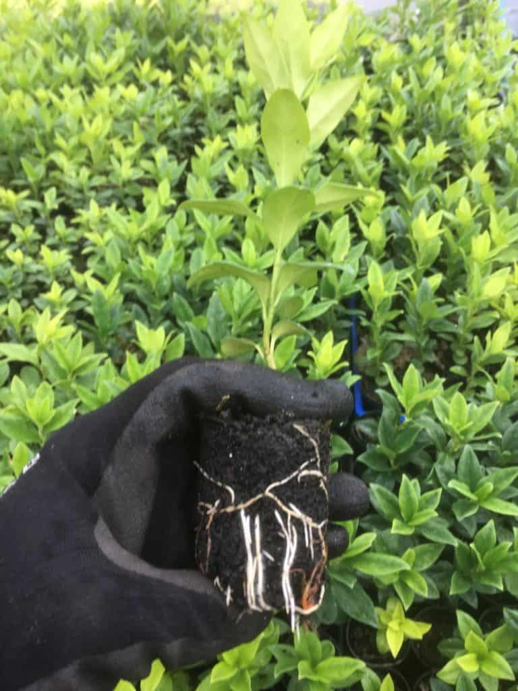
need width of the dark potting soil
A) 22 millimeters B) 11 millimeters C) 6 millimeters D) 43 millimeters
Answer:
D) 43 millimeters
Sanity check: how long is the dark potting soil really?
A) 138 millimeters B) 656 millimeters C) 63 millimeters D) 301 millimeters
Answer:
C) 63 millimeters
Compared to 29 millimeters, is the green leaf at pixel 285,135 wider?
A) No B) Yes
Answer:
A) No
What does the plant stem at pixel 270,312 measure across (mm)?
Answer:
3 millimeters.
